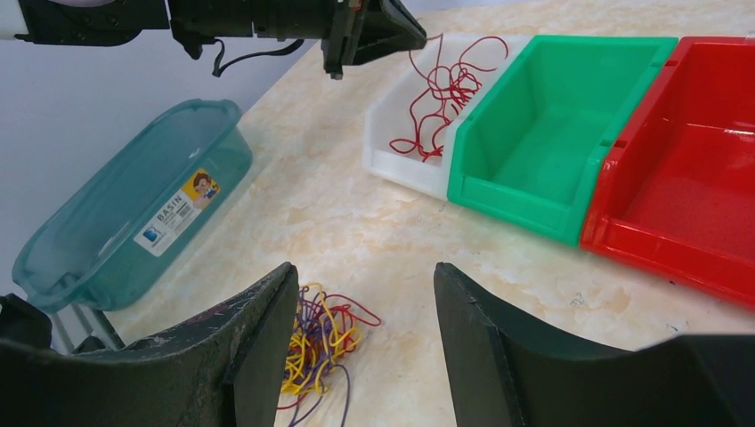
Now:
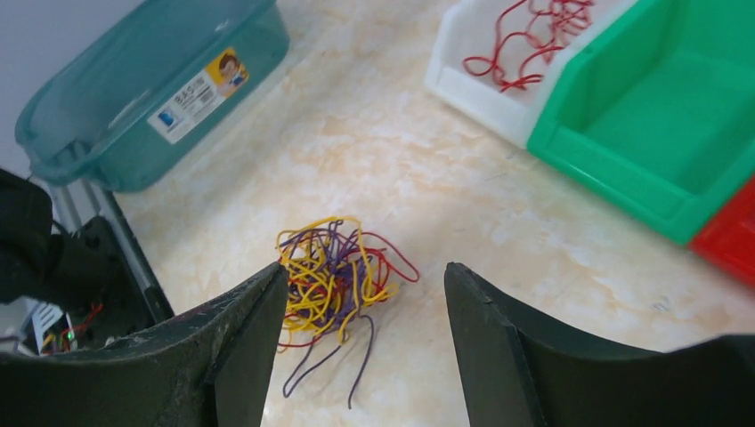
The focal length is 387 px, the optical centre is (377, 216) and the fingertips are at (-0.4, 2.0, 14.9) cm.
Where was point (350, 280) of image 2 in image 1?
[321, 337]
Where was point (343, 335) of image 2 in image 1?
[322, 387]
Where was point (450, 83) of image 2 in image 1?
[383, 162]
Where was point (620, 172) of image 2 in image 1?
[516, 201]
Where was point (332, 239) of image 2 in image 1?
[302, 306]
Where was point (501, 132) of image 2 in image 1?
[428, 192]
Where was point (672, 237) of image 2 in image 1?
[566, 242]
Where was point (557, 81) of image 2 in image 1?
[454, 144]
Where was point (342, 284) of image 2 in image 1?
[316, 342]
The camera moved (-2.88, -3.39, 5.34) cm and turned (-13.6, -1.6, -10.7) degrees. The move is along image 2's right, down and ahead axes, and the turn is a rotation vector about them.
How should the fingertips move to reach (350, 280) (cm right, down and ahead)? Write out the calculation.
Match in image 1: (321, 337)
Lens distortion: small
With the camera's turn undone = (321, 337) rotated by (13.6, 1.6, 10.7) degrees = (322, 231)
Shift in y = 231 - 280 = -49 px
Pixels from centre = 231 - 216 = 15 px
Depth = (focal length × move down - pixels from centre × move ahead) / shift = (387 × (-3.39) - 15 × 5.34) / (-49) = (-1311.93 - 80.1) / (-49) = -1392.03 / (-49) = 28.4 cm
Right of the camera = (x - centre x) × depth / focal length = (350 - 377) × 28.4 / 387 = -2.0 cm
Down from the camera = (y - centre y) × depth / focal length = (280 - 216) × 28.4 / 387 = 4.7 cm
From the fingertips = (right, down, depth) - fingertips = (-2.0, 4.7, 28.4) - (-0.4, 2.0, 14.9) = (-1.6, 2.7, 13.5) cm
Is that point where the fingertips would close? no
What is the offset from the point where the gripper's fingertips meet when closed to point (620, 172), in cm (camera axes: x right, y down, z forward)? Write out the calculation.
Match in image 1: (516, 201)
Lens distortion: small
With the camera's turn undone = (516, 201) rotated by (13.6, 1.6, 10.7) degrees = (542, 135)
Shift in x = 542 - 620 = -78 px
Pixels from centre = 542 - 377 = 165 px
Depth = (focal length × move right - pixels from centre × move ahead) / shift = (387 × (-2.88) - 165 × 5.34) / (-78) = (-1114.56 - 881.1) / (-78) = -1995.66 / (-78) = 25.6 cm
Right of the camera ≈ 16.3 cm
Down from the camera ≈ -2.9 cm
From the fingertips = (right, down, depth) - fingertips = (16.3, -2.9, 25.6) - (-0.4, 2.0, 14.9) = (16.7, -4.9, 10.7) cm
Is that point where the fingertips would close? no
